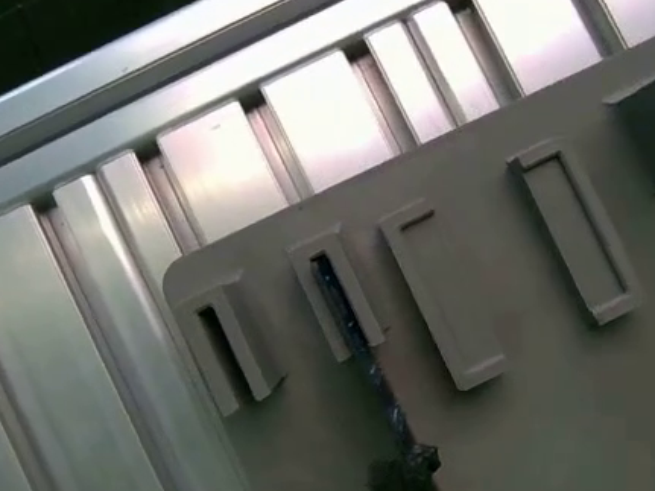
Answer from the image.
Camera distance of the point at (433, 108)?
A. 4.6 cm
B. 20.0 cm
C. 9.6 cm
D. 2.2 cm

B

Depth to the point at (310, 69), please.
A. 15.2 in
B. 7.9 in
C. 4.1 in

B

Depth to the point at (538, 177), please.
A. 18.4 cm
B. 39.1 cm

A

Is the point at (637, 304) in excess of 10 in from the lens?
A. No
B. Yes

A

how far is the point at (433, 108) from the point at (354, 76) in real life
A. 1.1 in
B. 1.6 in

A

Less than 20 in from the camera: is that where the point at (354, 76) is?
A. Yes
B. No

A

